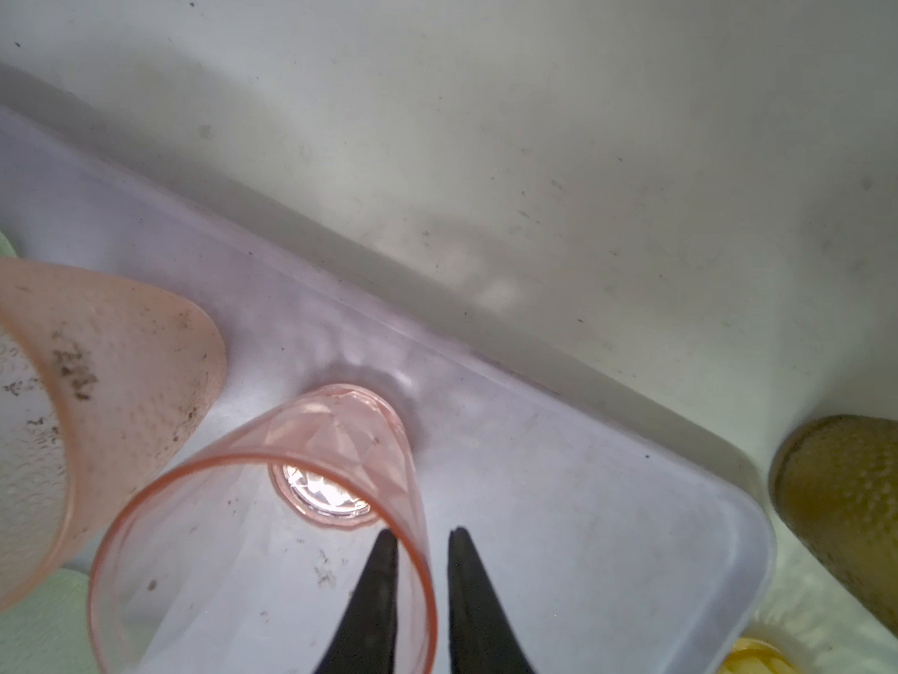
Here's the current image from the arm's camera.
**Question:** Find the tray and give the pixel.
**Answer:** (586, 526)

